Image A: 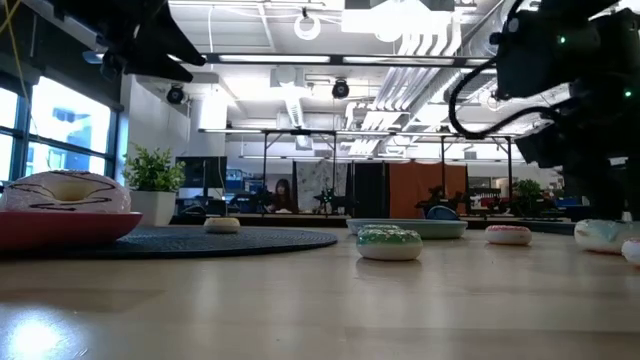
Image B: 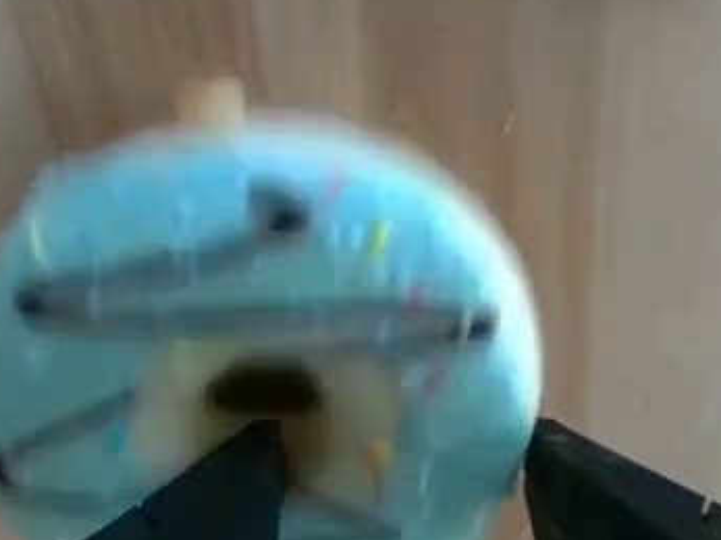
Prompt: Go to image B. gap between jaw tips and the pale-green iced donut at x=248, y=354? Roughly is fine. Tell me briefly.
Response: Estimated at 34 mm.

